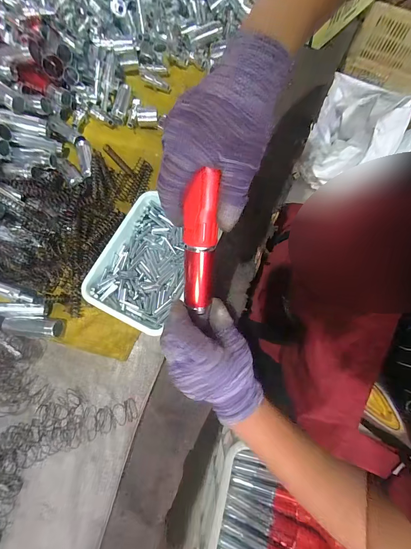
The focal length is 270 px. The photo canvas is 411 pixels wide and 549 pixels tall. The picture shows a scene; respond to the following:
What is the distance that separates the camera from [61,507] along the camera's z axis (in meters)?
0.30

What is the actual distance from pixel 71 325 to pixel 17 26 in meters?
0.45

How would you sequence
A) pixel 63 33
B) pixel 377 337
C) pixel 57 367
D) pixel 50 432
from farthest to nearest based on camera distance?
pixel 63 33 > pixel 57 367 > pixel 50 432 > pixel 377 337

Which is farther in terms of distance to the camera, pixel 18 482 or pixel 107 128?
pixel 107 128

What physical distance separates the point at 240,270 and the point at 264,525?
72.7cm

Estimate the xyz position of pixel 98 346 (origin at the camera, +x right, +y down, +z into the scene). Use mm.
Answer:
(-140, 94, 347)

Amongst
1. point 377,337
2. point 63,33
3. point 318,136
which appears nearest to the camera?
point 377,337

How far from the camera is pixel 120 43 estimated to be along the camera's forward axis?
0.45 meters

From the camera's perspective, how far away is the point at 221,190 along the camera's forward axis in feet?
0.69

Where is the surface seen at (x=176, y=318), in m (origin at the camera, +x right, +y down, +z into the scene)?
(-0.029, 0.043, 0.261)

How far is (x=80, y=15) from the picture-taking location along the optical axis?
16.70 inches

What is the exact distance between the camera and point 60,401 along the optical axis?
1.081ft

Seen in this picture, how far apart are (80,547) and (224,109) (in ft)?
1.45

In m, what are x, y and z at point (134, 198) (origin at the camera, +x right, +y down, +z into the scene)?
(-0.112, -0.121, 0.420)

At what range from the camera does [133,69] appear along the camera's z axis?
48.4 cm

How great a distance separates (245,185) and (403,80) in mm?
1093

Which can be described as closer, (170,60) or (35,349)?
(35,349)

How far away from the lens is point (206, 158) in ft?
0.62

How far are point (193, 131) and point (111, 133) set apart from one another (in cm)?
34.4

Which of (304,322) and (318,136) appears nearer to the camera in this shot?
(304,322)

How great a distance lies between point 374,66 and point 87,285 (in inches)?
46.82

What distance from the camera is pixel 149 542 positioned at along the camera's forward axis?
11.26 inches

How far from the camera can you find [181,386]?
0.28 m
